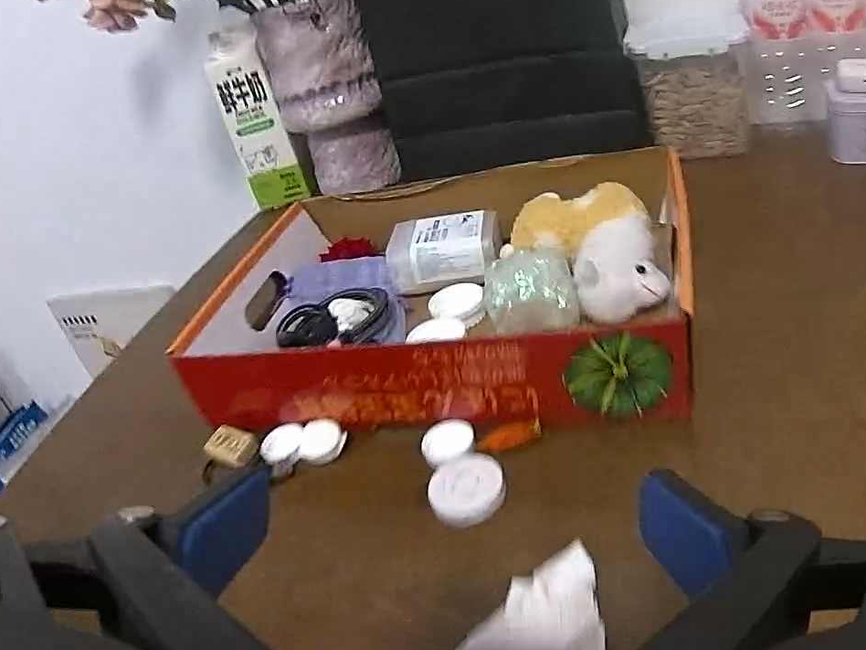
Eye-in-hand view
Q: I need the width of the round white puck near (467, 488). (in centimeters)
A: 4.1 cm
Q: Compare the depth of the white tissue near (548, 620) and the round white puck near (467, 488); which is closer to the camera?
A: the white tissue
